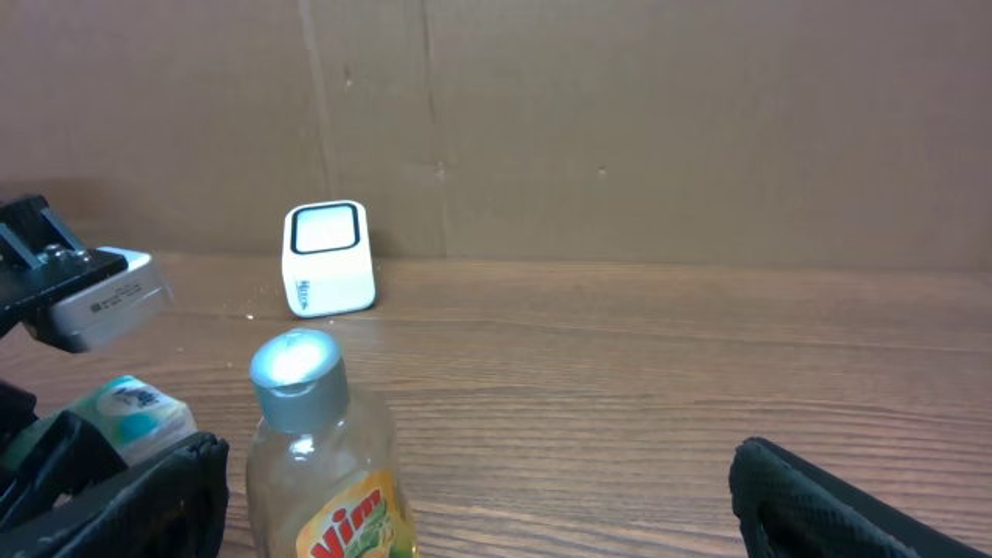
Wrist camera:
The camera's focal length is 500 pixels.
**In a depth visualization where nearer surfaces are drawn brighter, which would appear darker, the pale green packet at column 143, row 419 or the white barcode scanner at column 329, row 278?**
the white barcode scanner

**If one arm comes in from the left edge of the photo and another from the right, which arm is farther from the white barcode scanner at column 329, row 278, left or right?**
right

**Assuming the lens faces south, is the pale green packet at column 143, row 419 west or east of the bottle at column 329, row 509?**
east

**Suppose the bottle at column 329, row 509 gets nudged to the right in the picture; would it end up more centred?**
yes

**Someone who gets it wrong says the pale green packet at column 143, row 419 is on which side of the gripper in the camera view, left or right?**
right

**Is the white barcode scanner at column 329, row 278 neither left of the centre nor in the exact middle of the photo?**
no

